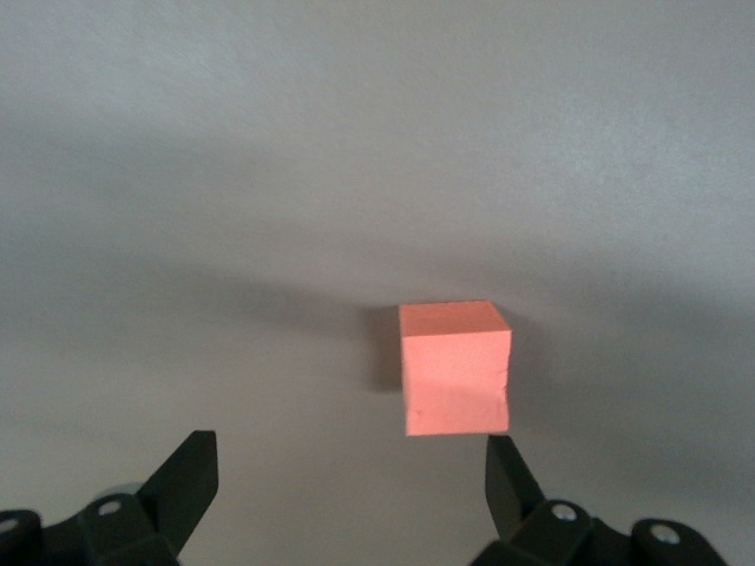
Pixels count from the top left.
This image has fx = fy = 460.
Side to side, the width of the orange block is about 56 mm.
